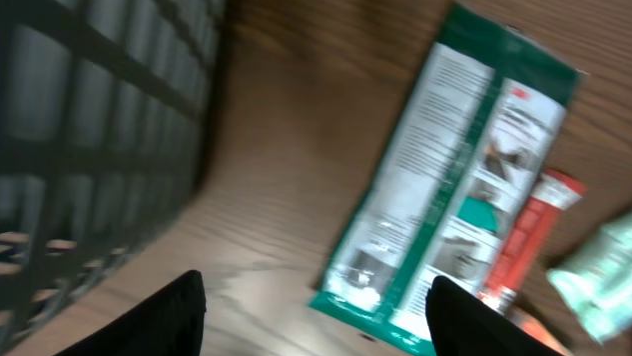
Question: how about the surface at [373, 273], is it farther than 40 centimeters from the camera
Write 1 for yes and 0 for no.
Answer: 0

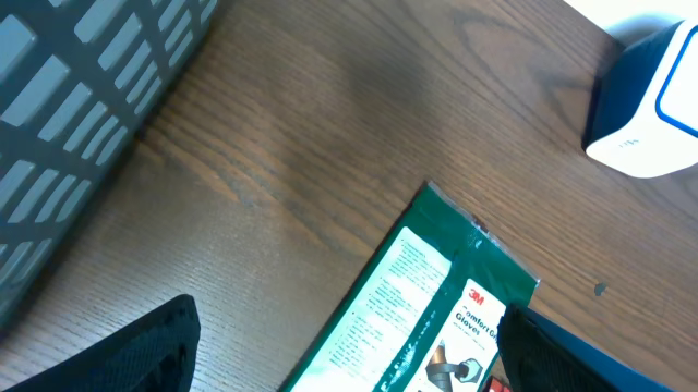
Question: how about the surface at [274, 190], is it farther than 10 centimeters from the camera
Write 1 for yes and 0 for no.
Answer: 1

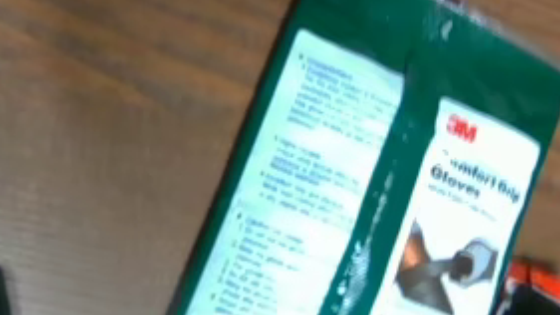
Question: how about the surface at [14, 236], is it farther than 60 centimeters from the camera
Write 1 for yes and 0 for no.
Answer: 0

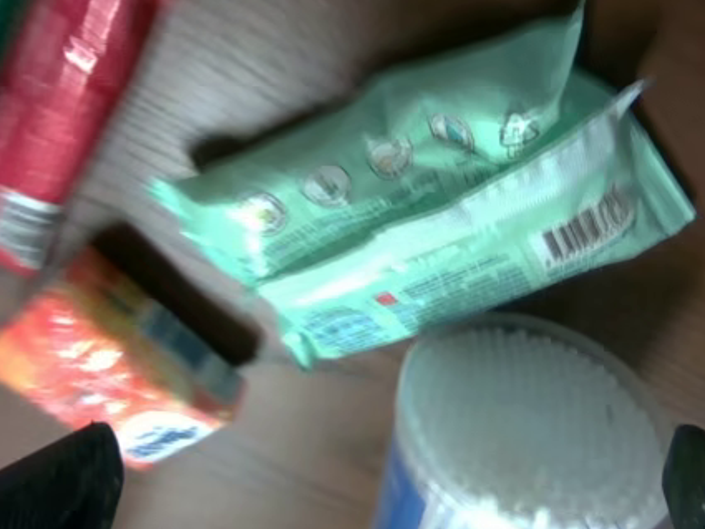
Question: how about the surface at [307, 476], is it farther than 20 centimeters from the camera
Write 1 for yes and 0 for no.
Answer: 1

